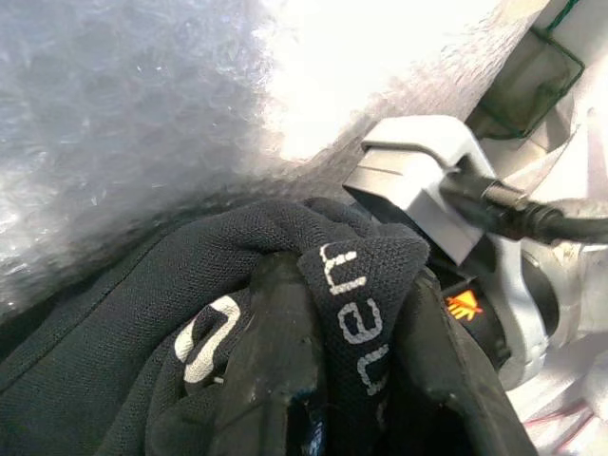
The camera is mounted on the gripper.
Q: which is nearer, the spot at pixel <375, 172> or the spot at pixel <332, 307>
A: The spot at pixel <332, 307>.
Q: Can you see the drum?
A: No.
Q: How far is the spot at pixel <266, 141> to the black garment at <143, 313>, in centimetres?
A: 5.6cm.
